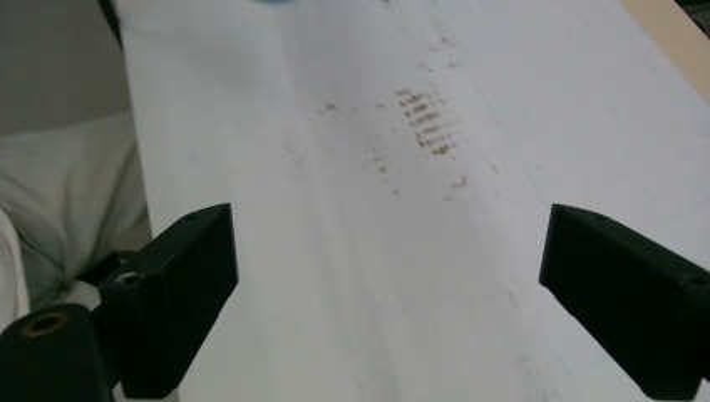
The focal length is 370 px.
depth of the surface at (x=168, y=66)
Approx. 331 mm
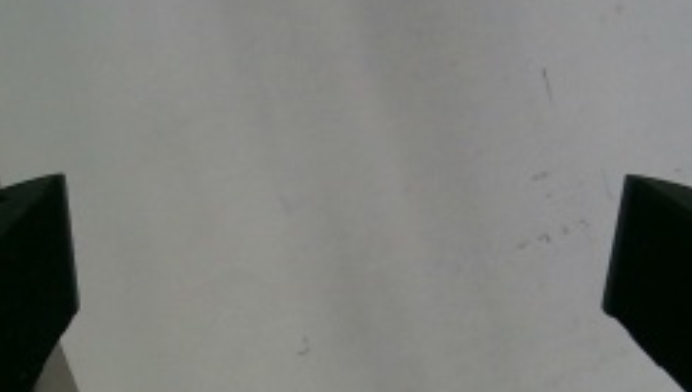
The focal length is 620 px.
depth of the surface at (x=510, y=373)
Approx. 291 mm
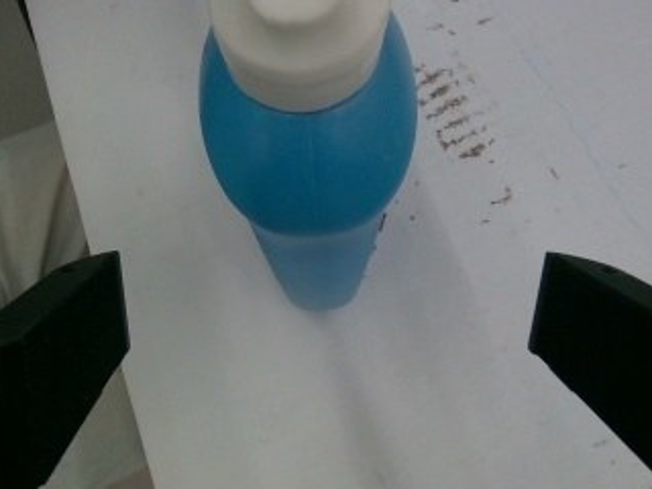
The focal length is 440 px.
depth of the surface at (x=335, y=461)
Approx. 231 mm
